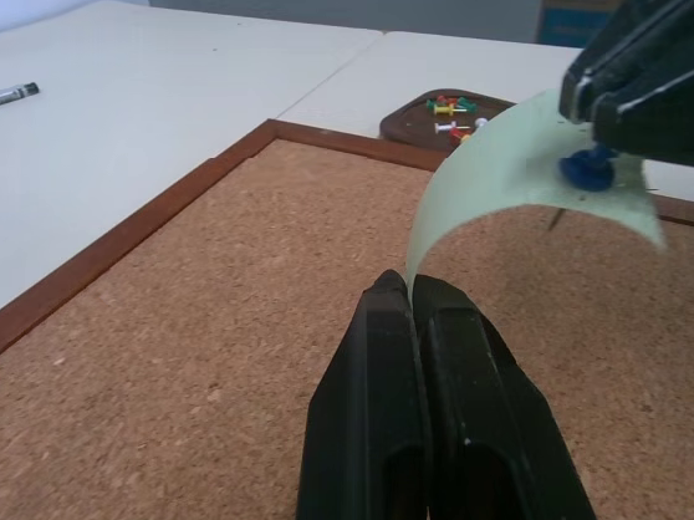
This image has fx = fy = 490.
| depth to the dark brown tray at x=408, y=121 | 12 in |
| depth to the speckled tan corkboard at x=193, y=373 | 6 in |
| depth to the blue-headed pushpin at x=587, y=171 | 3 in |
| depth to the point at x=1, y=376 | 7 in |
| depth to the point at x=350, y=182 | 10 in |
